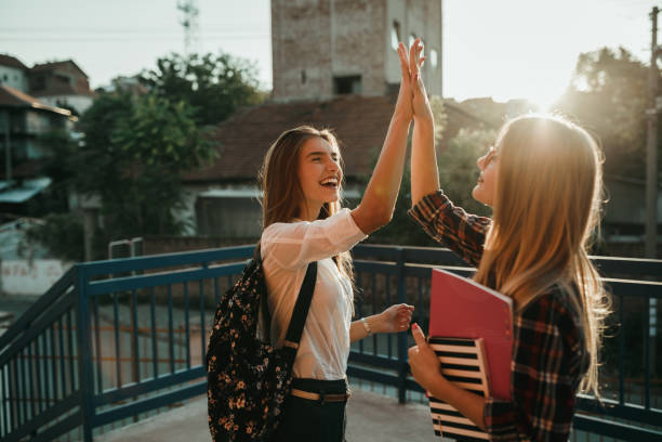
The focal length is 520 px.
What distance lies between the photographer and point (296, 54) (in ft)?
84.9

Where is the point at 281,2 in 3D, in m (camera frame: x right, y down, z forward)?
(-2.48, -10.98, 26.17)

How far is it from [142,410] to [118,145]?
1620 centimetres

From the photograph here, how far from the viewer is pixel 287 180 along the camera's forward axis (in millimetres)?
1931

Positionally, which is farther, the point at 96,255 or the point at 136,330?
the point at 96,255

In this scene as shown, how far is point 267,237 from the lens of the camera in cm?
179

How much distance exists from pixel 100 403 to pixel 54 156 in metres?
35.2

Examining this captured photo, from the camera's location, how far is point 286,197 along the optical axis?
6.27 ft

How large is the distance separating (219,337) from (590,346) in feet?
3.87

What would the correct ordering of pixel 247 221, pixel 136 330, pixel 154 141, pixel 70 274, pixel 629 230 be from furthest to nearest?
1. pixel 629 230
2. pixel 247 221
3. pixel 154 141
4. pixel 136 330
5. pixel 70 274

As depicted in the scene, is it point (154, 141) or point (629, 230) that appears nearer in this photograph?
point (154, 141)

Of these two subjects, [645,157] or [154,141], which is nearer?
[154,141]

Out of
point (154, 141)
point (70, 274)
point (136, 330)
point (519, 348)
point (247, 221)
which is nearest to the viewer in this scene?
point (519, 348)

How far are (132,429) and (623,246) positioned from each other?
12.6 meters

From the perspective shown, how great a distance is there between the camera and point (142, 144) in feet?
54.0

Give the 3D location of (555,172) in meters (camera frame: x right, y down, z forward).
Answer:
(0.55, -0.12, 1.28)

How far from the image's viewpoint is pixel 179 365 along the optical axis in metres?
11.6

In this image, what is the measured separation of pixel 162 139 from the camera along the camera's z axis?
16.5 m

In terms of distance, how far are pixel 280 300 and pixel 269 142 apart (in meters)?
19.7

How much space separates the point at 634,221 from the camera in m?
26.0

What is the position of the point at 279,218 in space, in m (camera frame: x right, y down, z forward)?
(-0.19, -0.01, 1.92)

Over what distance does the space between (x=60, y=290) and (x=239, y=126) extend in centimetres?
2030

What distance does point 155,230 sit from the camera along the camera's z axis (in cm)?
1861
